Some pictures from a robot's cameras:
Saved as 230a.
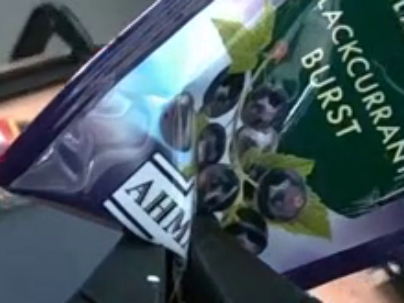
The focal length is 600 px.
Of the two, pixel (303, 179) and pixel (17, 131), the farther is pixel (17, 131).
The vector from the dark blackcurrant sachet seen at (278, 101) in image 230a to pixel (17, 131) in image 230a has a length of 38 cm.
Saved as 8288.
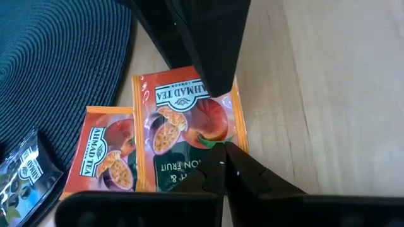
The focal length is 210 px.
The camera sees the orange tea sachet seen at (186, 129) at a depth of 12 cm.
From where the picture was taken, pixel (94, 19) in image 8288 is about 18 cm away.
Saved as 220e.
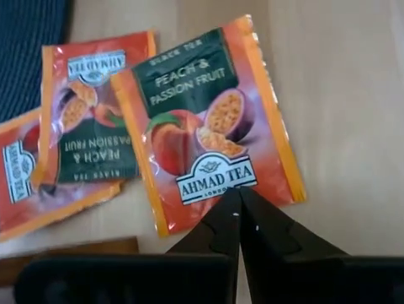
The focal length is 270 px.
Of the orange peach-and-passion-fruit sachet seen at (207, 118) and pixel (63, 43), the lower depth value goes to the orange peach-and-passion-fruit sachet seen at (207, 118).
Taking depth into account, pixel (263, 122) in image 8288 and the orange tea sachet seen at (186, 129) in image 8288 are 4 cm apart.
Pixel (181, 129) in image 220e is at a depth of 12 cm.
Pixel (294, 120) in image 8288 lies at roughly 10 cm from the camera.
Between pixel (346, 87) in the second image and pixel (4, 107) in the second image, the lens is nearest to pixel (346, 87) in the second image.
